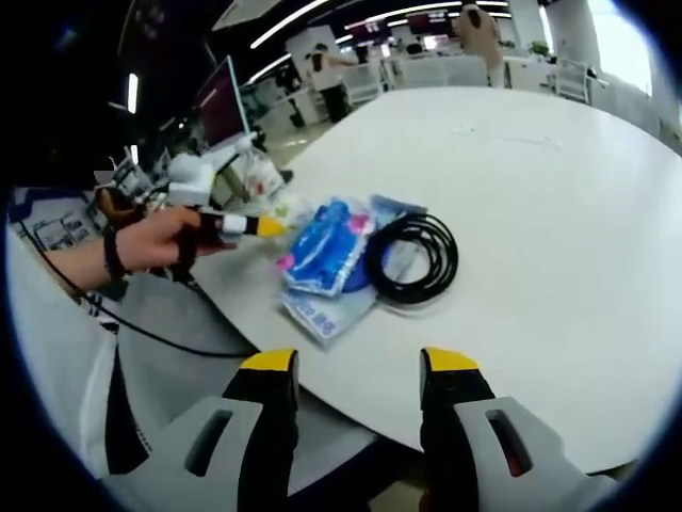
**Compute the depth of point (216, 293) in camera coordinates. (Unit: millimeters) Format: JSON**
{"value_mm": 360}

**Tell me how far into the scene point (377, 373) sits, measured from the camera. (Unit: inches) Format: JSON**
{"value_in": 7.6}

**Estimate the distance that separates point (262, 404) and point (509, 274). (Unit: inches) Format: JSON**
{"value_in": 9.8}

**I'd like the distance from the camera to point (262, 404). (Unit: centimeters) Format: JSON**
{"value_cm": 5.9}

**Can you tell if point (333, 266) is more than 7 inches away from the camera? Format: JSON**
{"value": true}

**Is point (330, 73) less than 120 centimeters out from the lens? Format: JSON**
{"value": false}

